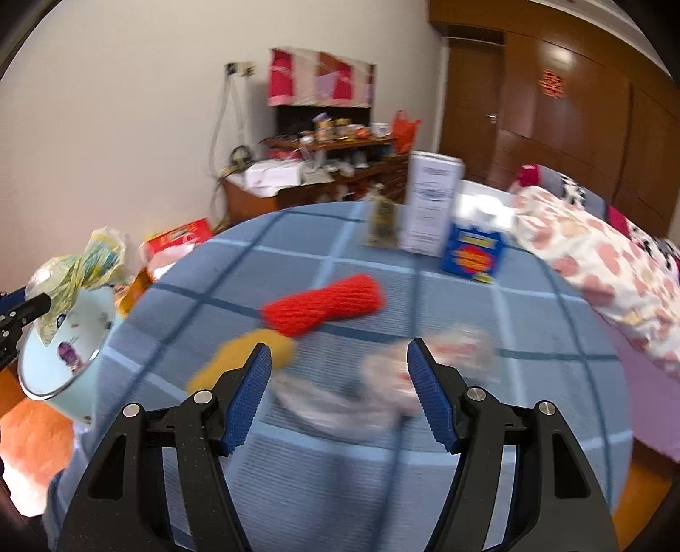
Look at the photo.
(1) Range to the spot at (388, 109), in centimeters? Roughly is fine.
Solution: The spot at (388, 109) appears at a camera distance of 225 cm.
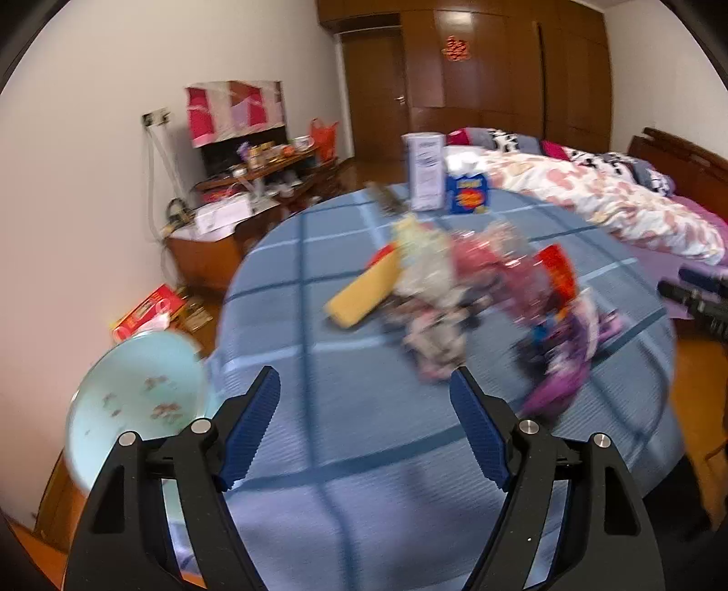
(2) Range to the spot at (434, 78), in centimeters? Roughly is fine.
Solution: The spot at (434, 78) appears at a camera distance of 244 cm.
